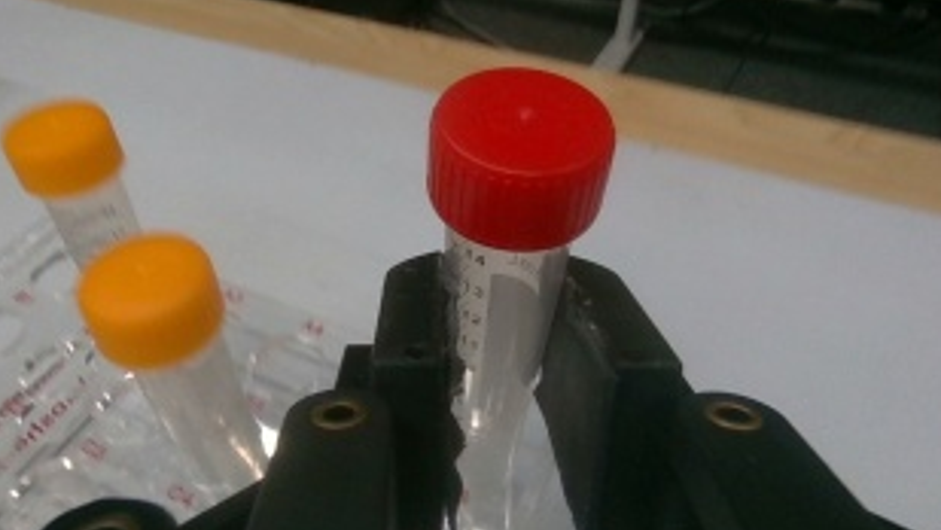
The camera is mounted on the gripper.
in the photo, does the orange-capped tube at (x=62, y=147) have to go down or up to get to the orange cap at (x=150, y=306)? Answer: down
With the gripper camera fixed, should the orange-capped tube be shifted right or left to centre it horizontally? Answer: right
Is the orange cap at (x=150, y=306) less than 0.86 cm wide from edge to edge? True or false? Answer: False
